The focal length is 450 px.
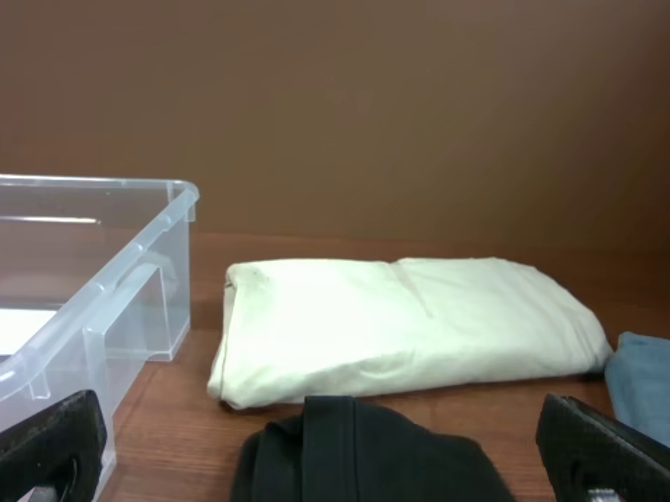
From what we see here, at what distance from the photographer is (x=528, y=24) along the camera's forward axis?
20.13 inches

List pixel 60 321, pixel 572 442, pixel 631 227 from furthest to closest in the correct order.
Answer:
pixel 631 227 > pixel 60 321 > pixel 572 442

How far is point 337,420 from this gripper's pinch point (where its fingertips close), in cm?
18.7

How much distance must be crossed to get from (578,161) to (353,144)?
0.29 metres

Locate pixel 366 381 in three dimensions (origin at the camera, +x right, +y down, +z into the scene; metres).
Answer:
(0.024, 0.100, 0.347)

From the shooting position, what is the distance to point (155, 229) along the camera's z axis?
1.000ft

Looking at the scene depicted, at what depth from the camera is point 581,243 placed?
0.63 m

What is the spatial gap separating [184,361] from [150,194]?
5.89 inches

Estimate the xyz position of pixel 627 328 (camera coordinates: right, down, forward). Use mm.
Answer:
(295, 78, 455)

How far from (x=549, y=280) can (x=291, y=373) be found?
299 millimetres

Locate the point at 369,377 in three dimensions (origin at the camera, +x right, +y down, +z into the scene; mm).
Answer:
(26, 97, 347)

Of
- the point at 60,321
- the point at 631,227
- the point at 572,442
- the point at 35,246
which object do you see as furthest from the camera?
the point at 631,227

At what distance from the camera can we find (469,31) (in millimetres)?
517

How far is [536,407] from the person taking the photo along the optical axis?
0.35 meters

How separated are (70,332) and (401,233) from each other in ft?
1.58

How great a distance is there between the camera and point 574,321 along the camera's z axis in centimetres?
40.9

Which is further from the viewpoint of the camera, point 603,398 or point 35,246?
point 35,246

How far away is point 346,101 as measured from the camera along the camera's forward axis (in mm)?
555

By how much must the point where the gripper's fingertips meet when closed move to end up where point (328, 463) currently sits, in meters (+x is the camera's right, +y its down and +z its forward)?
(-0.003, 0.080, 0.149)

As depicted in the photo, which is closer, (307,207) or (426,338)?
(426,338)

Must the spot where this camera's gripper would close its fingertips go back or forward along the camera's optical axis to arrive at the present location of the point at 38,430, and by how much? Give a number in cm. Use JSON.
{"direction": "back", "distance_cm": 2.2}

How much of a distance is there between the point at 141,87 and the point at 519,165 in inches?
19.21

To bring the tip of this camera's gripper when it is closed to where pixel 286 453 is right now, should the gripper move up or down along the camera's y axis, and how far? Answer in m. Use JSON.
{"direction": "down", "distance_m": 0.081}

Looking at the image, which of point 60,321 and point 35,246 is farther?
point 35,246

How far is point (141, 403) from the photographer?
1.124 ft

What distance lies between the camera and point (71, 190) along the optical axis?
40.1 cm

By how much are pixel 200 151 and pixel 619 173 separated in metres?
0.55
